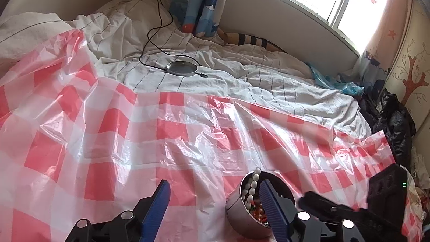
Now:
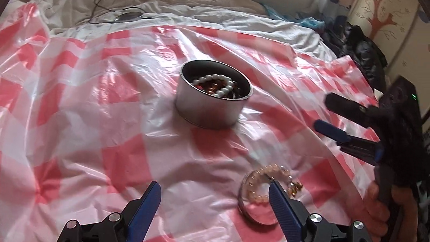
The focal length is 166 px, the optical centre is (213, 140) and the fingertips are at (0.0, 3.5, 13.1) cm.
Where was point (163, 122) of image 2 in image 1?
[216, 233]
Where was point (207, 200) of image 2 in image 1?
out of view
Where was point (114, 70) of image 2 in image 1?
[171, 161]
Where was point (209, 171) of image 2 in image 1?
out of view
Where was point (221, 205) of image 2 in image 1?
out of view
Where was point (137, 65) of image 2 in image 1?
[194, 158]
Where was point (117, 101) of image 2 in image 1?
[175, 203]
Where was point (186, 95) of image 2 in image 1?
[238, 208]
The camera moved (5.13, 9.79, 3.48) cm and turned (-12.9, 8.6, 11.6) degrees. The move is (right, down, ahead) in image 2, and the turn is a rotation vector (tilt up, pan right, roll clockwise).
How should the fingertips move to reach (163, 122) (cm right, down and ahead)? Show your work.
In image 1: (216, 233)
Lens distortion: too large to triangulate
Depth ≈ 18.7 cm
Right of the camera ≈ -5.8 cm
Down from the camera ≈ -2.0 cm
Offset = (right, down, depth) - fingertips = (-5.8, -2.0, 18.7) - (0.0, 3.5, 13.1) = (-5.8, -5.5, 5.6) cm
Between the fingers? no
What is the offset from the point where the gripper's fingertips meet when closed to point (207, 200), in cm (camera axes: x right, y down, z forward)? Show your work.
In image 1: out of view, so can't triangulate
Depth ≈ 15.3 cm
Right of the camera ≈ -0.6 cm
Down from the camera ≈ 5.8 cm
Offset = (right, down, depth) - fingertips = (-0.6, 5.8, 15.3) - (0.0, 3.5, 13.1) = (-0.6, 2.3, 2.2) cm
Between the fingers? no
